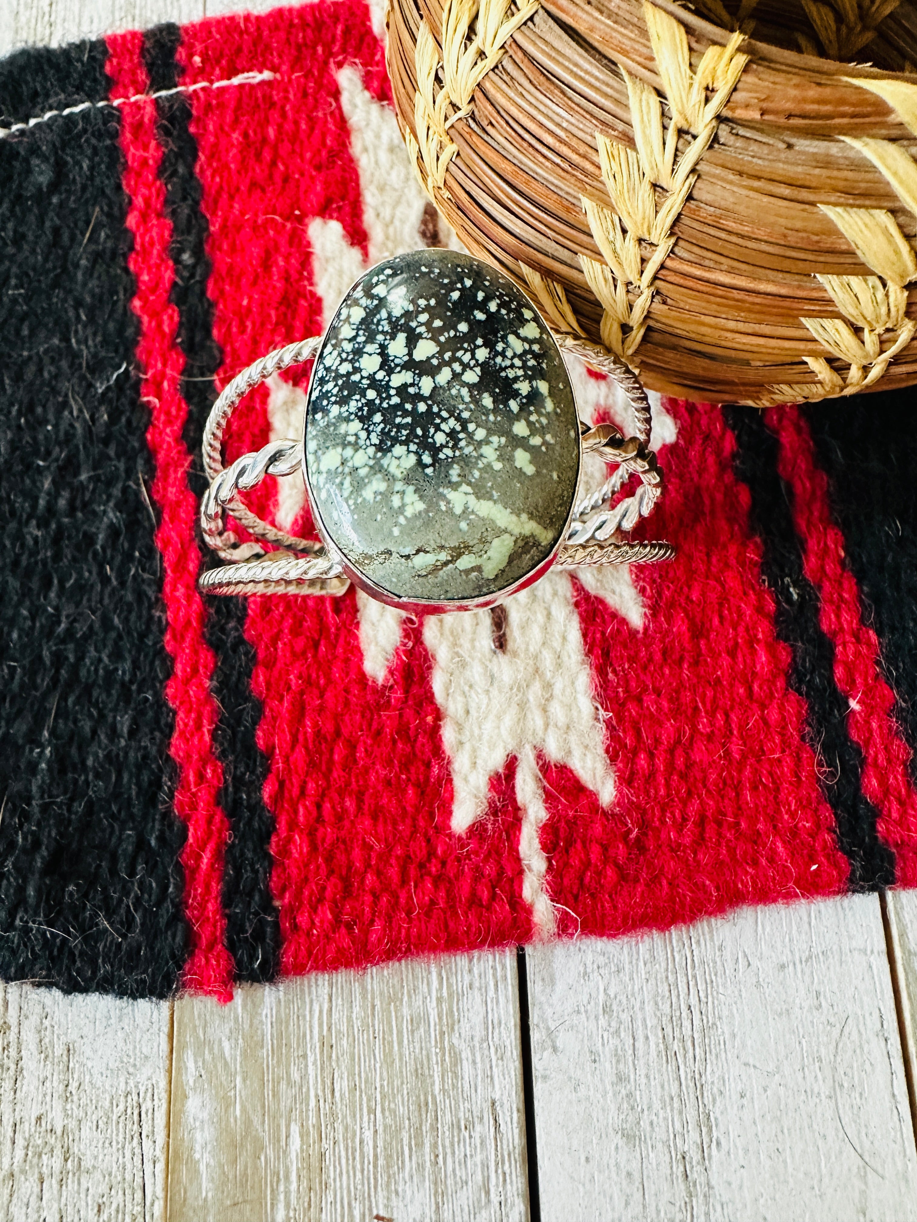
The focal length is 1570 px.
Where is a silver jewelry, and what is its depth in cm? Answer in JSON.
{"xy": [434, 451], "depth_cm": 20.1}
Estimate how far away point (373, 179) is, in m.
0.283
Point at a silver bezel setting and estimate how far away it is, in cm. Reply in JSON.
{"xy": [413, 601], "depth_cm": 20.8}
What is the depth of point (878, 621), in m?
0.260
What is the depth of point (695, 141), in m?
0.200
